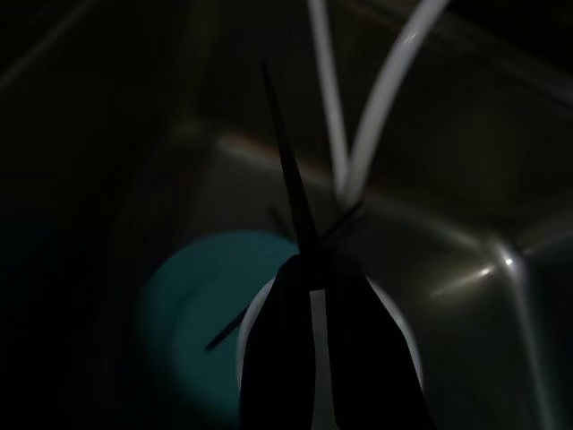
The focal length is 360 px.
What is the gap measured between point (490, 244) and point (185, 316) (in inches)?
13.65

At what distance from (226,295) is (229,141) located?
0.15 meters

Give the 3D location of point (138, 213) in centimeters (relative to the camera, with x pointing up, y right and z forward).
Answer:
(-0.5, -12.1, 29.9)

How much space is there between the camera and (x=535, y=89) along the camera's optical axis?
0.950ft

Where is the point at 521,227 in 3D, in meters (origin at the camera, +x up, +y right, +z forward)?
(-0.021, 0.261, 0.395)

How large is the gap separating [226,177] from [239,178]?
0.041ft

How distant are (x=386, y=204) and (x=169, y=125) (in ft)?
0.79

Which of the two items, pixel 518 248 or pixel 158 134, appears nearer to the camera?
pixel 158 134

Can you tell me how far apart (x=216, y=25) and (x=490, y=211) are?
33.3cm

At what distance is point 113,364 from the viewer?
24.6 centimetres

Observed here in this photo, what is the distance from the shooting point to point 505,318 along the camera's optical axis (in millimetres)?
401

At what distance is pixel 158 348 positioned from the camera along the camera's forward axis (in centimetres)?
25.9

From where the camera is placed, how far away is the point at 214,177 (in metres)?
0.35

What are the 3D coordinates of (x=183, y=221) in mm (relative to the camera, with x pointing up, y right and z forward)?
(-12, -89, 318)

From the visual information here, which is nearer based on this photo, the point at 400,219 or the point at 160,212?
the point at 160,212

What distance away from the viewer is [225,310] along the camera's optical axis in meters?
0.28

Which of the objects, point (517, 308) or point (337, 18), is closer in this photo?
point (337, 18)

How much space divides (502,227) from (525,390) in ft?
0.55

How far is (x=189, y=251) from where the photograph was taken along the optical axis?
29.8 centimetres

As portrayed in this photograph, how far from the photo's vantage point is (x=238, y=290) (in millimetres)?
295

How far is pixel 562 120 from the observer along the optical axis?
0.30m
